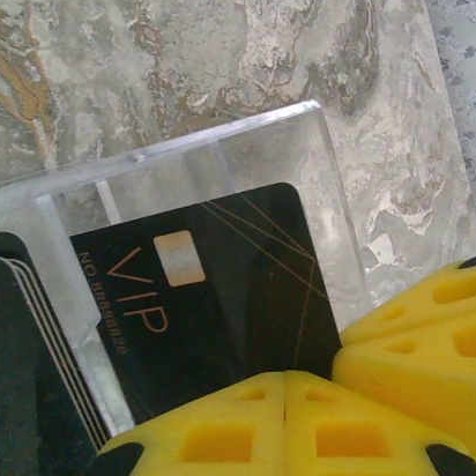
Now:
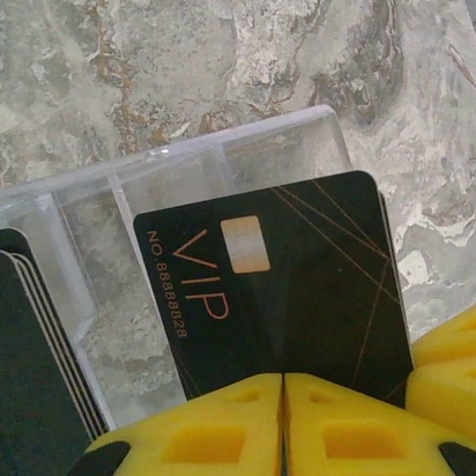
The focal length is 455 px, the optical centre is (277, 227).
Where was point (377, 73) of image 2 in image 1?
[358, 70]
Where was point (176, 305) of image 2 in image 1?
moved
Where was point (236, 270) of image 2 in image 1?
moved
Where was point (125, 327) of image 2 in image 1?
hidden
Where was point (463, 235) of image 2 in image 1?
[422, 224]
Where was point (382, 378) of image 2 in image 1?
moved
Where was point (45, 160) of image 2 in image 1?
[91, 112]
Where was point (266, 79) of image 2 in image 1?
[270, 63]
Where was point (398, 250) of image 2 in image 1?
[370, 231]
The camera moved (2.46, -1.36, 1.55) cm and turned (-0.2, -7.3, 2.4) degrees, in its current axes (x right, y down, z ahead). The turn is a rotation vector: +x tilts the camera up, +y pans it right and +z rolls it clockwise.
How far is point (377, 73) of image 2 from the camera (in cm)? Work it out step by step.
In image 1: (358, 70)
Lens distortion: small
Corrected for the turn = (358, 70) rotated by (0.2, 7.3, -2.4) degrees = (413, 59)
Parallax in x = 413 - 377 = 36 px
Pixels from centre = 413 - 277 = 136 px
Depth = (focal length · move right - pixels from centre · move ahead) / parallax = (455 · 2.46 - 136 · 1.55) / 36 = (1119.3 - 210.8) / 36 = 908.5 / 36 = 25.2 cm
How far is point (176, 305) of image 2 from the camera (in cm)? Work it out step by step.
In image 1: it moved, so can't triangulate
Depth by eye ≈ 9.3 cm
